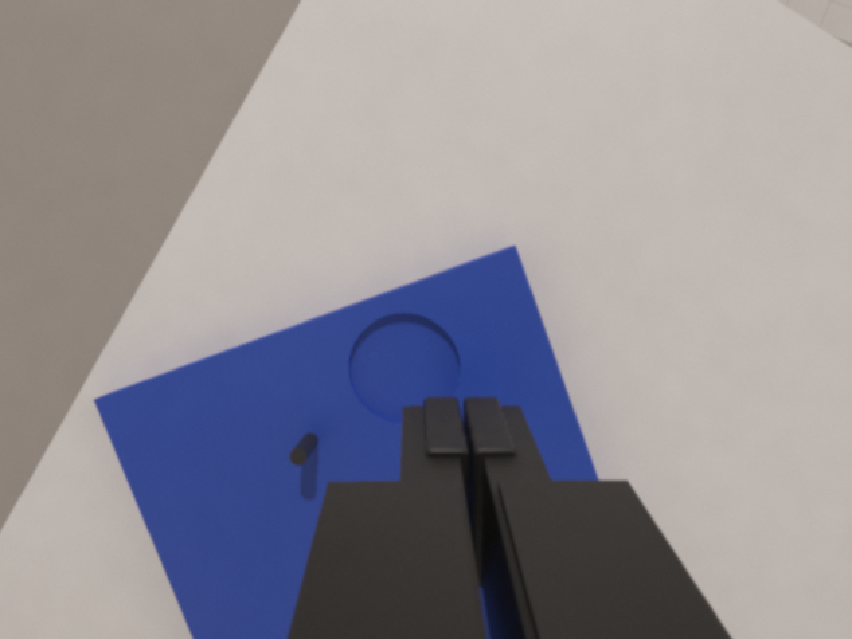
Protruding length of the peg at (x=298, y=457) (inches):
0.6
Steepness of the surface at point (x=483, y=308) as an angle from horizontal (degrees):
0
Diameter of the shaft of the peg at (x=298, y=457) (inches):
0.2
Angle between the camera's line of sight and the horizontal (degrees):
83
